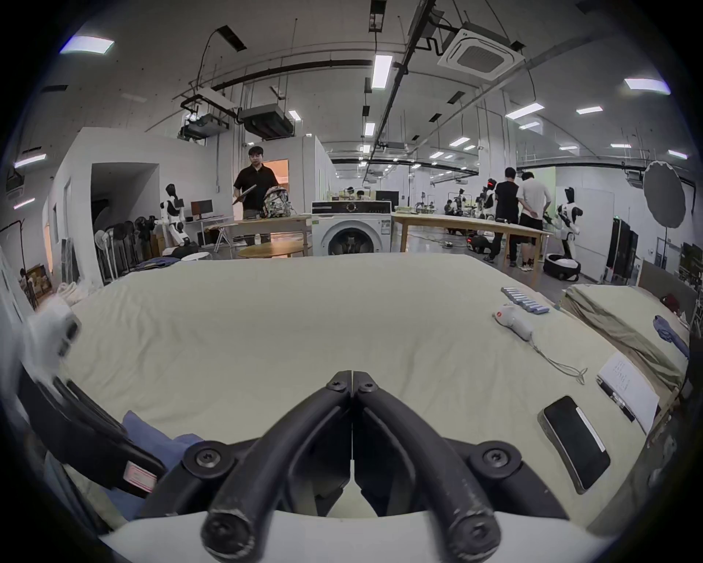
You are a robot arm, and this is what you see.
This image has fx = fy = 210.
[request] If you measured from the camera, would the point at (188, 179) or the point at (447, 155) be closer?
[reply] point at (188, 179)
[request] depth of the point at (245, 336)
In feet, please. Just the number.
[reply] 1.3
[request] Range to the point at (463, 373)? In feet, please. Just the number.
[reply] 1.0
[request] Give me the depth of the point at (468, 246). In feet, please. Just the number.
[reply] 13.1
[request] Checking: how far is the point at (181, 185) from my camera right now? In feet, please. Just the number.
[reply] 12.3
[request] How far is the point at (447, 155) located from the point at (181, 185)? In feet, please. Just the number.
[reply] 29.6
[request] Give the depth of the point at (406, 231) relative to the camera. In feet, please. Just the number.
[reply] 5.1
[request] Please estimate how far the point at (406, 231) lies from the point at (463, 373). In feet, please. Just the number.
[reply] 4.6
